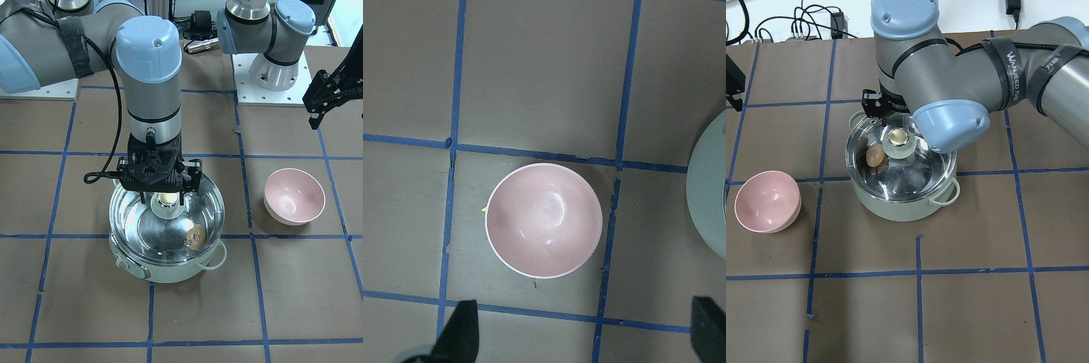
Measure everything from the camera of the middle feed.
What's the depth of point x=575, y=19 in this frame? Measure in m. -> Approx. 0.478 m.
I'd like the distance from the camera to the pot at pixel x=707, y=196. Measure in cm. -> Approx. 41.0 cm.
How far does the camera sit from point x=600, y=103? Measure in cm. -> Approx. 48.8 cm.
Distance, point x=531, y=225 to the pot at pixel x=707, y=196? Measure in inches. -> Approx. 9.3 in.
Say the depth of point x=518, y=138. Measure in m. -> Approx. 0.501 m.
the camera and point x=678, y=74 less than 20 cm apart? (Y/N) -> N.
